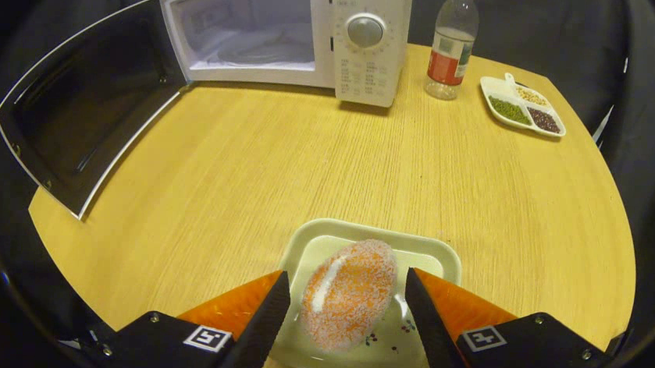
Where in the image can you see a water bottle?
(450, 42)

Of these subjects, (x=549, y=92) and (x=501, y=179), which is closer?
(x=501, y=179)

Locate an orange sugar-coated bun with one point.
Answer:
(347, 295)

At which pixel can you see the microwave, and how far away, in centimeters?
(285, 26), 41.7 centimeters

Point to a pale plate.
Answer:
[371,237]

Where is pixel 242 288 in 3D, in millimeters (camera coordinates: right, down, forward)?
(-48, 67, 124)

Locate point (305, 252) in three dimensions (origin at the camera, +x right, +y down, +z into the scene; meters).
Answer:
(-0.021, 0.072, 0.226)

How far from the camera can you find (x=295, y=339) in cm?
17.3

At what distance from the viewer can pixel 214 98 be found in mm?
403

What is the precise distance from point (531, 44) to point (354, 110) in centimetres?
62.9

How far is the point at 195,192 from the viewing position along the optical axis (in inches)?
10.95

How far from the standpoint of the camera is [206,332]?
7.2 centimetres

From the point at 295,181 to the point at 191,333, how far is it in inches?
8.71

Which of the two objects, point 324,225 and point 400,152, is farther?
point 400,152

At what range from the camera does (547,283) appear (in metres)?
0.17

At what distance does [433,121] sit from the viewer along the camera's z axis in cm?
32.4

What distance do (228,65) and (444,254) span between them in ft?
1.51

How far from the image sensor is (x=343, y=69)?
287 mm

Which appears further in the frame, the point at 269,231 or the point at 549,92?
the point at 549,92

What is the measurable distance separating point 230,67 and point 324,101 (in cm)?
18.9

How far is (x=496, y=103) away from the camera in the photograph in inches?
12.76
